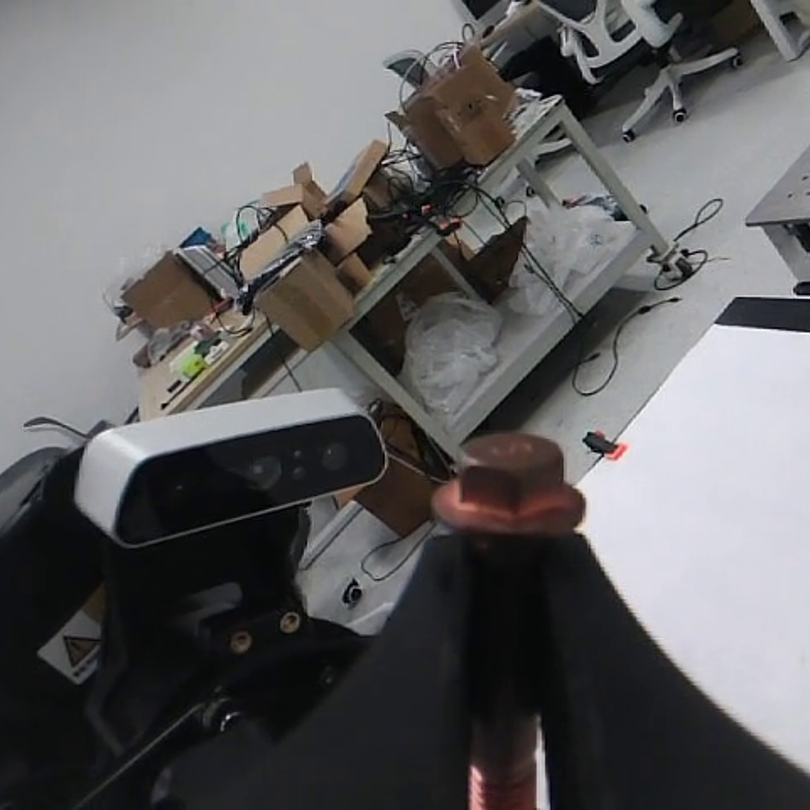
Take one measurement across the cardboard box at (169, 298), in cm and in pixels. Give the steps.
Physical size ≈ 32.2 cm
Edges: (147, 321), (194, 274)
Size in the image = √((194 − 147)² + (321 − 274)²) = 66 px
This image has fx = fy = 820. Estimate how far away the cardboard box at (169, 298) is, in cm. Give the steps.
Distance = focal length × physical size ÷ size in the image = 820 × 32.2 ÷ 66 = 400.1 cm
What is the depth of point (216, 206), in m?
4.46
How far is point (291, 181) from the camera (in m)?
4.65
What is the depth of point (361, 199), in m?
2.70
